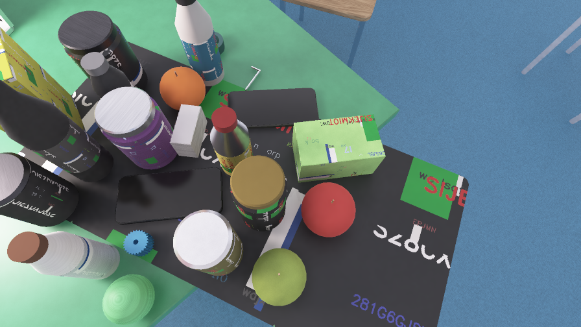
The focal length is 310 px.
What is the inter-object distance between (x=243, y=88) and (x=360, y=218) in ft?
1.03

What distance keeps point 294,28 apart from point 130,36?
1.088 ft

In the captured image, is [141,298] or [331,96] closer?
[141,298]

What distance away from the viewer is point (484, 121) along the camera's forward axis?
1687mm

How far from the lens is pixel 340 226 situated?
0.41 m

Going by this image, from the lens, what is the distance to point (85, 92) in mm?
553

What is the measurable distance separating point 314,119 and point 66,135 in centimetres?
36.3

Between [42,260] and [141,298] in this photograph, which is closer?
[42,260]

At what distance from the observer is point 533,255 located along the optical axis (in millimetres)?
1404

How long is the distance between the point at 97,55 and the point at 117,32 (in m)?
0.08

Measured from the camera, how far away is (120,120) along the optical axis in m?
0.40

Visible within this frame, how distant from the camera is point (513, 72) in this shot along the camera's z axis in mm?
1832

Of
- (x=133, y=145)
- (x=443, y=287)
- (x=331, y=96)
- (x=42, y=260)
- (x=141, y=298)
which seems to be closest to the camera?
(x=42, y=260)

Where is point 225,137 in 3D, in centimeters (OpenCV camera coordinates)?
(-8.1, -3.3, 38.4)

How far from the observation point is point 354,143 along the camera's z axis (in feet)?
1.48

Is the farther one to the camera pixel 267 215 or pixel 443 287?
pixel 443 287

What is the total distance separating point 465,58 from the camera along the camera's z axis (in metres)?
1.86

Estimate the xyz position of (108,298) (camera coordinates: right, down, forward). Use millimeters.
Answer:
(-222, 164, 372)

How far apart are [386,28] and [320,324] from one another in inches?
76.80

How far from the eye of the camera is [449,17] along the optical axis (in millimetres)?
1999

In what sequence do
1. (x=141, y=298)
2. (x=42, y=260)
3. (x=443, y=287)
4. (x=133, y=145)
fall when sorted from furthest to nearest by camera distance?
(x=443, y=287)
(x=133, y=145)
(x=141, y=298)
(x=42, y=260)

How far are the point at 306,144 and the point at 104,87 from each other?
295 millimetres

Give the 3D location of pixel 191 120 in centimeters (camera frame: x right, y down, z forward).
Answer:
(-15.6, -6.8, 48.2)
